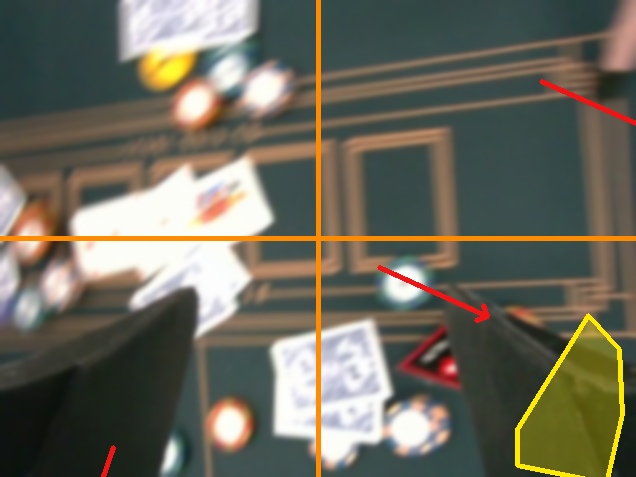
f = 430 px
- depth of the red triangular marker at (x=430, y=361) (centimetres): 33.2
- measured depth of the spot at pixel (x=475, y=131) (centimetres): 33.2
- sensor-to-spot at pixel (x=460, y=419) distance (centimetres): 33.2
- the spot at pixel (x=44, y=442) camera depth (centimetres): 6.6
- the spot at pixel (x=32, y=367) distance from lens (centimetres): 7.9
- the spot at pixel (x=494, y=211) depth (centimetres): 32.8
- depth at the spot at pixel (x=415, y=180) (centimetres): 34.3
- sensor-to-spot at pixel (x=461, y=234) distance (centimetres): 33.3
